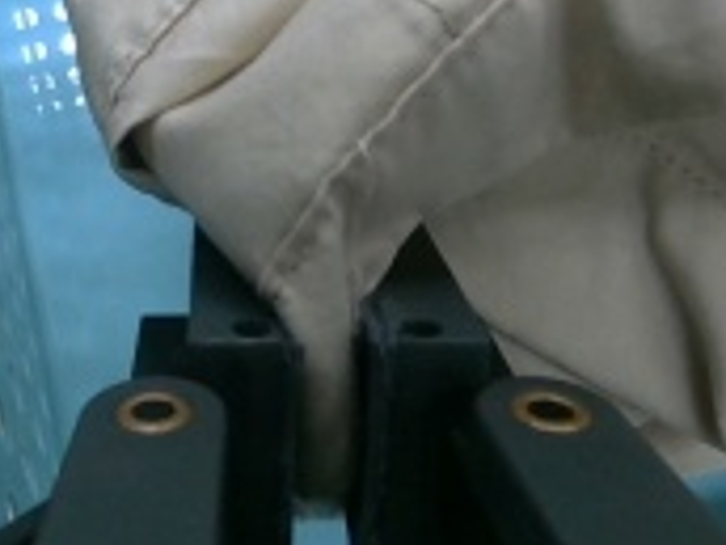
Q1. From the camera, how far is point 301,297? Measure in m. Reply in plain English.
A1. Its depth is about 0.086 metres.

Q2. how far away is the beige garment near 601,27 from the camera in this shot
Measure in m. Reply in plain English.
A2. Estimated at 0.081 metres.

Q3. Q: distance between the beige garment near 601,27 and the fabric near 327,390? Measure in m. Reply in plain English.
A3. Just about 0.041 metres.

